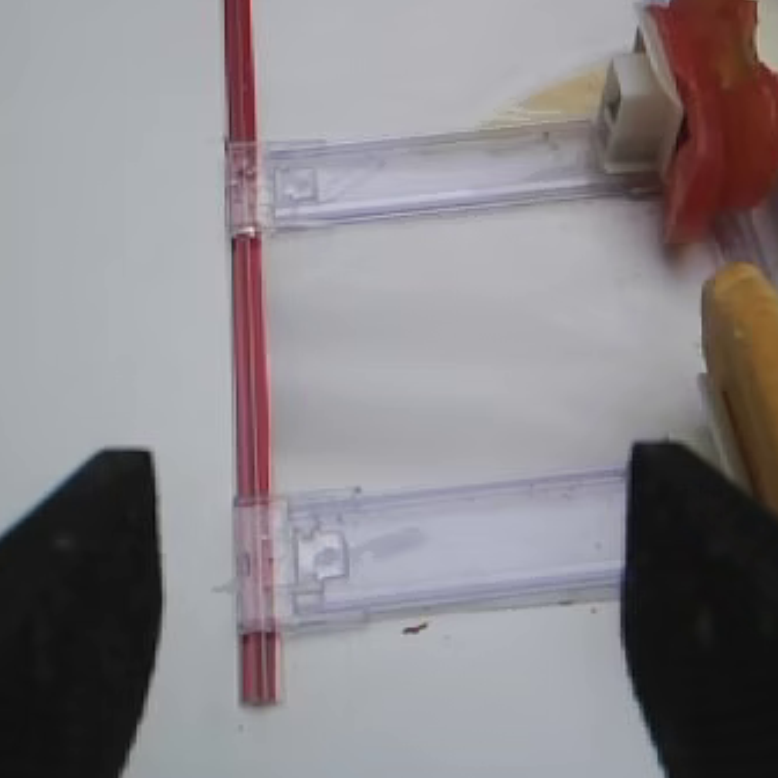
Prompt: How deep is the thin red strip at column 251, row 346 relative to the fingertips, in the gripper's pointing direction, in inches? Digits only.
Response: 9

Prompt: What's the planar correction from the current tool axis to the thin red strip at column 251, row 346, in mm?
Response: left by 43 and down by 91

